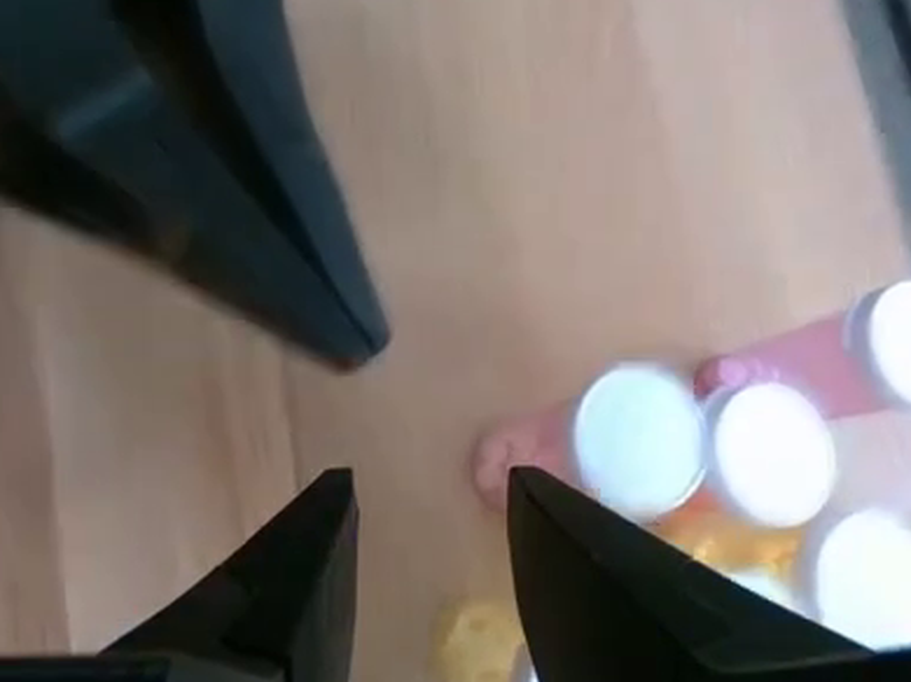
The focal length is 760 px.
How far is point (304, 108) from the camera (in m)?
0.127
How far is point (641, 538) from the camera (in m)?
0.079
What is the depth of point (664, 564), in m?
0.073
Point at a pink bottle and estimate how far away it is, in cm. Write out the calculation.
Pixel: (884, 356)
Opposite edges: (836, 314), (844, 417)
Size in pixels = sqrt((844 - 836)^2 + (417 - 314)^2) = 103 px
Actual size: about 2.1 cm
Depth = focal length * actual size / size in pixels = 760 * 2.1 / 103 = 15.5 cm
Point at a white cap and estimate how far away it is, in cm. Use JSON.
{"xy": [641, 423], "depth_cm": 13.4}
